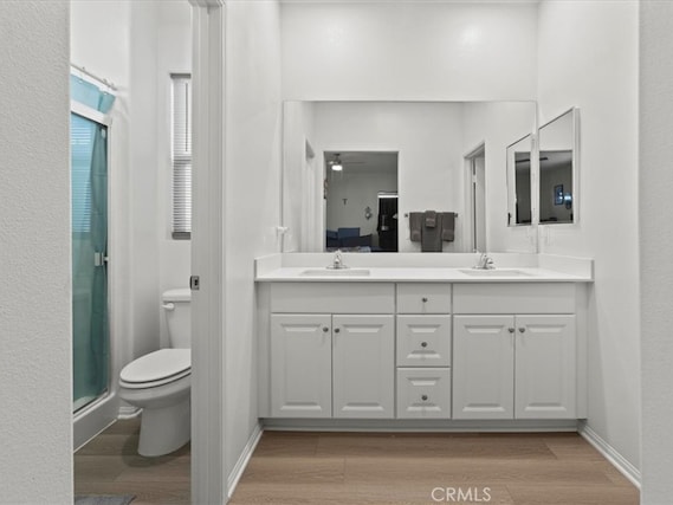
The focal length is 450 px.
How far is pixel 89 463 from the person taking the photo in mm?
2150

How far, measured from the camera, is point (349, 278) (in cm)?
240

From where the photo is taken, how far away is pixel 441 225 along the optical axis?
9.95 ft

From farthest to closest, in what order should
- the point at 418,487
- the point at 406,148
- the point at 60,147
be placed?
the point at 406,148 → the point at 418,487 → the point at 60,147

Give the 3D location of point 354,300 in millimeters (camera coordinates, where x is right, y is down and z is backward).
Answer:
(96, 260, -2418)

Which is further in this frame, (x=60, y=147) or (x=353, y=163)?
(x=353, y=163)

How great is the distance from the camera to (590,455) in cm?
216

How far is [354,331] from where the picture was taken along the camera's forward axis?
241cm

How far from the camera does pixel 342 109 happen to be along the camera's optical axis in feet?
10.0

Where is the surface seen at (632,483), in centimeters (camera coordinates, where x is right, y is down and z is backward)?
(128, 100, -192)

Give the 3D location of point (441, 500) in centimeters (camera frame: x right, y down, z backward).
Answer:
(43, 101, -183)

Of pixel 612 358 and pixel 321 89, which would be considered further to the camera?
pixel 321 89

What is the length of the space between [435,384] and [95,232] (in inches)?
79.2

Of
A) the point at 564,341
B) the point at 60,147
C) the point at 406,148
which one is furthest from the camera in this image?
the point at 406,148

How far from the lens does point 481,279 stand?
236 centimetres

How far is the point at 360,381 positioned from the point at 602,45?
208 cm

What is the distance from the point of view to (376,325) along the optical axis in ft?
7.90

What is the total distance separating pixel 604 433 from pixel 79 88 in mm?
3124

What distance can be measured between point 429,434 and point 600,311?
1087 mm

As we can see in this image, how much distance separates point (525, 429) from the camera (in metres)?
2.43

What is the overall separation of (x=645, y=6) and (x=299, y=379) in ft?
7.00

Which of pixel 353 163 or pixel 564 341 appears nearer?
pixel 564 341

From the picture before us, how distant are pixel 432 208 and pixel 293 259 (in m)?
1.00
